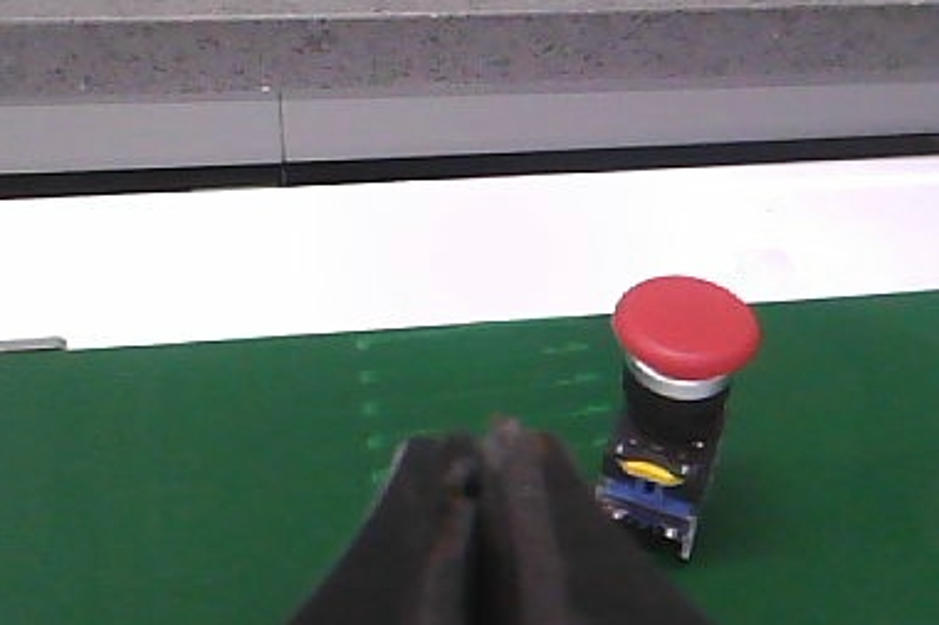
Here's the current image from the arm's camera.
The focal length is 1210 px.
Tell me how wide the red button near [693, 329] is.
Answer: 0.037m
